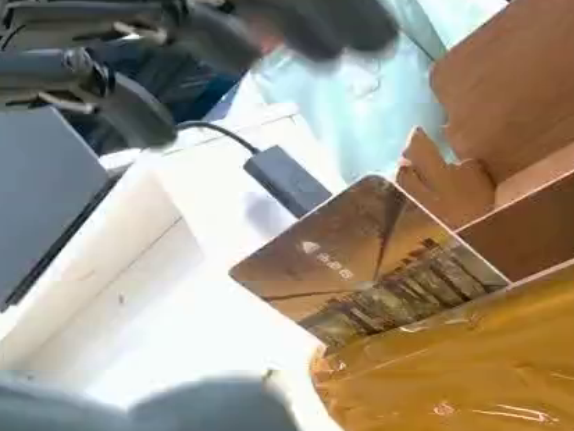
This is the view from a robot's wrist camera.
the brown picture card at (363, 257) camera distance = 13 cm
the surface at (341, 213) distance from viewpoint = 12 cm
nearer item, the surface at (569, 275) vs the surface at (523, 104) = the surface at (569, 275)
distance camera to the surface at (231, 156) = 53 cm
